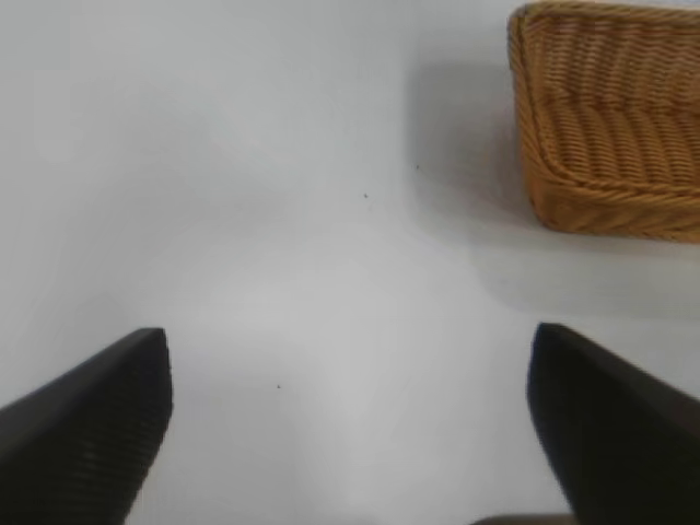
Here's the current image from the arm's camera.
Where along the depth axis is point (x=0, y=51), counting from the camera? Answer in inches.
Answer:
Approximately 20.4 inches
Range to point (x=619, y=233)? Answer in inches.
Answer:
Approximately 16.8 inches
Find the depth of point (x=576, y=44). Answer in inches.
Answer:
Approximately 18.3 inches
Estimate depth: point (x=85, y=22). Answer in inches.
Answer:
Approximately 21.4 inches
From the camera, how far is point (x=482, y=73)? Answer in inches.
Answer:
Approximately 21.0 inches
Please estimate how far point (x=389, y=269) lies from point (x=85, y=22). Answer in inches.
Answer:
Approximately 15.3 inches
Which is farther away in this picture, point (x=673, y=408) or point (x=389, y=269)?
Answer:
Point (x=389, y=269)
